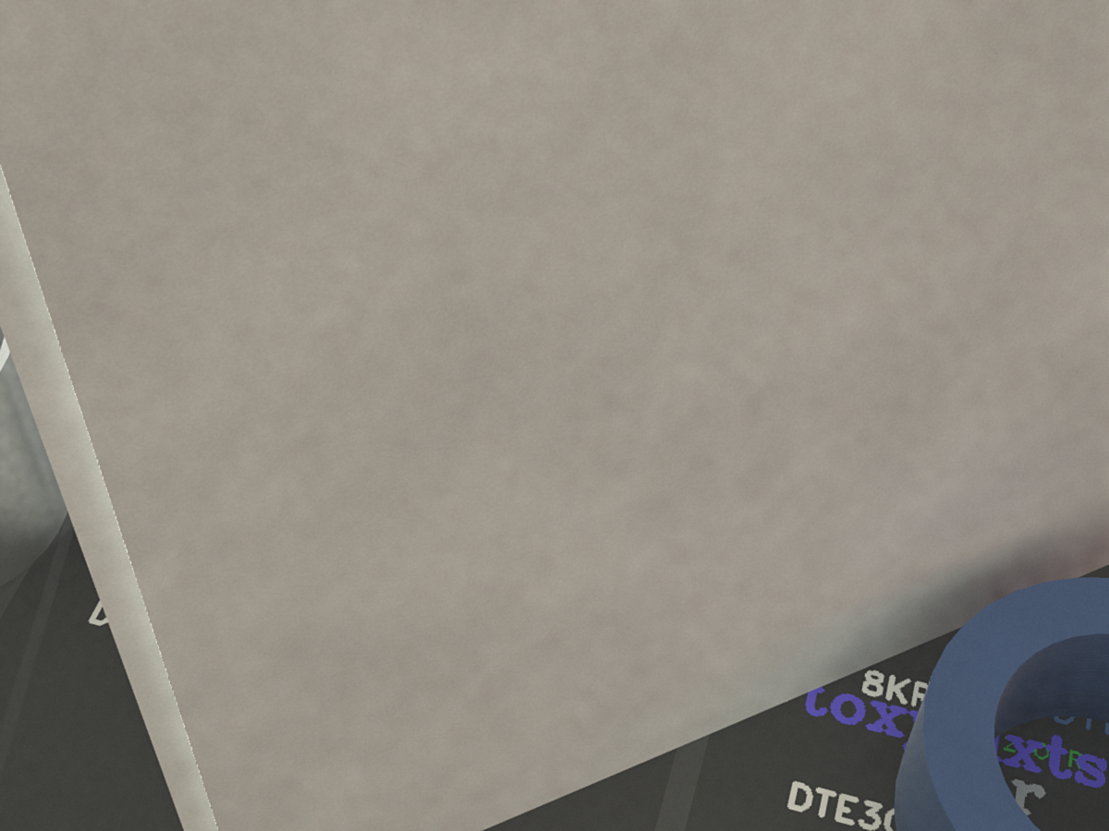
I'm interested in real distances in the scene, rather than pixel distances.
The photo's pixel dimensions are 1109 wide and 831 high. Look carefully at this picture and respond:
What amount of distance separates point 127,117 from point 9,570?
0.324m

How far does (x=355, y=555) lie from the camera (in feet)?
1.196

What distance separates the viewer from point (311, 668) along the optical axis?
390 millimetres

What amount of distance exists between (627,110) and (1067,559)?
11.73 inches

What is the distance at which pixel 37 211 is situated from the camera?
10.27 inches

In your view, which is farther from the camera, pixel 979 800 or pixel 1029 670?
pixel 1029 670

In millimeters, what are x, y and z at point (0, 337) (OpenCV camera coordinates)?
(-181, -25, 548)

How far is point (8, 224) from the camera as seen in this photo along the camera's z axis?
265 millimetres

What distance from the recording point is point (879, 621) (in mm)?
509

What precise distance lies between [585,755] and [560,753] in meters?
0.011

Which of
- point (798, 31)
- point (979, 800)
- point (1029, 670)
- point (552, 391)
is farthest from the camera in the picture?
point (1029, 670)

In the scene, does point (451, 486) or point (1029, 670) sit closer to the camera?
point (451, 486)

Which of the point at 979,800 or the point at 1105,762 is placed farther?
the point at 1105,762

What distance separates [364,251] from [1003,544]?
0.278 meters

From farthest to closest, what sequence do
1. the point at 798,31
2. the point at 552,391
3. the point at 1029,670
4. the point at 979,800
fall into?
1. the point at 1029,670
2. the point at 979,800
3. the point at 552,391
4. the point at 798,31

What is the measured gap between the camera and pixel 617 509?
398mm

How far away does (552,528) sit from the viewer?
391 mm

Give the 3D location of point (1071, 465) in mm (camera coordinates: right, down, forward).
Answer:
(150, 15, 489)

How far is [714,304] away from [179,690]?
145mm

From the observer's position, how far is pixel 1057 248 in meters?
0.399

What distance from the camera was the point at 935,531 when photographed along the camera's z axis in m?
0.481

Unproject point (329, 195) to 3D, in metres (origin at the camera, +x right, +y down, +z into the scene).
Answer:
(-0.038, -0.037, 0.285)

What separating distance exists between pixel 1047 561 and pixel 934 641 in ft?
0.142
